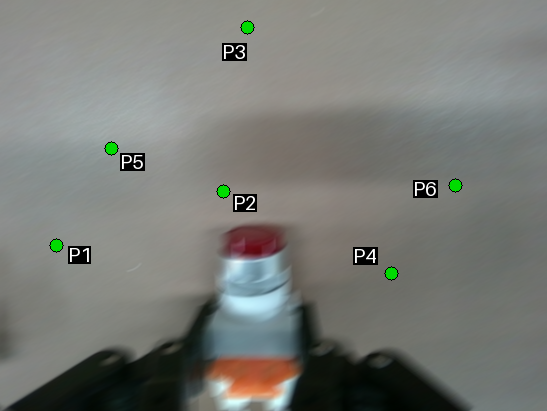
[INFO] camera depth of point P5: 6 in
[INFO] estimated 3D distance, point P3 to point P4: 5 in
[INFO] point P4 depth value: 6 in
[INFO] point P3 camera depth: 5 in
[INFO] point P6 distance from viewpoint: 6 in
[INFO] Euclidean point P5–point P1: 2 in
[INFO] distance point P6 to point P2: 4 in
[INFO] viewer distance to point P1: 6 in
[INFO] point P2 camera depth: 6 in
